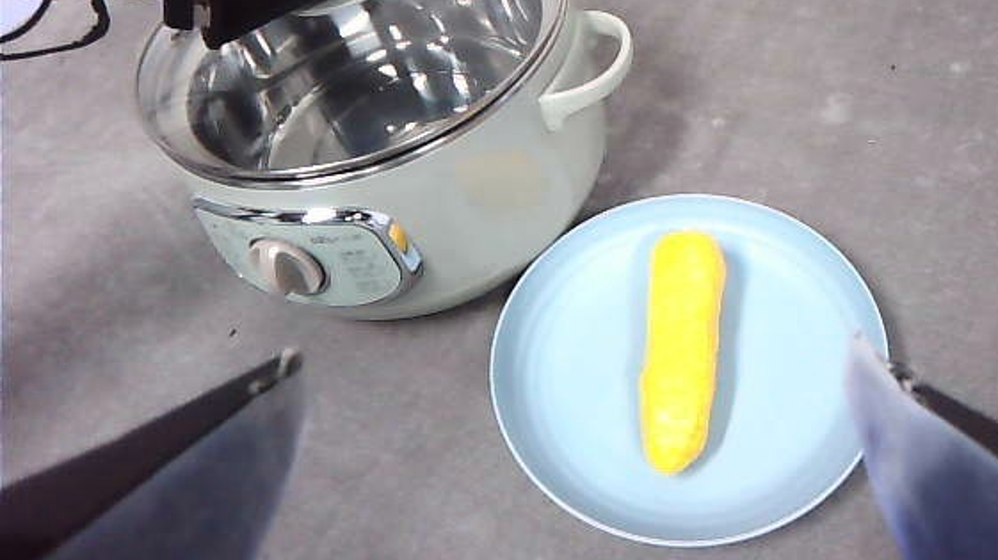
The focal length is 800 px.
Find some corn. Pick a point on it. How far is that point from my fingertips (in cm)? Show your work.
Where the fingertips would meet: at (582, 372), depth ~ 13.4 cm
Corn: at (689, 269), depth ~ 41.3 cm
Ahead = object depth - fingertip depth = 41.3 - 13.4 = 27.9 cm
Right of the fingertips ~ 5.5 cm
Down from the fingertips ~ 0.1 cm
Total distance = sqrt(ahead**2 + right**2 + down**2) = sqrt(27.9**2 + 5.5**2 + 0.1**2) = 28.4 cm
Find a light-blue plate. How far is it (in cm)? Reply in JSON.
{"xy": [785, 447], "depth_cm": 38.5}
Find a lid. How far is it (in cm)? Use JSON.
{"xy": [342, 86], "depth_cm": 52.6}
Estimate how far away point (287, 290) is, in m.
0.411
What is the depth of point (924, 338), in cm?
41.1
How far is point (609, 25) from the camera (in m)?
0.431
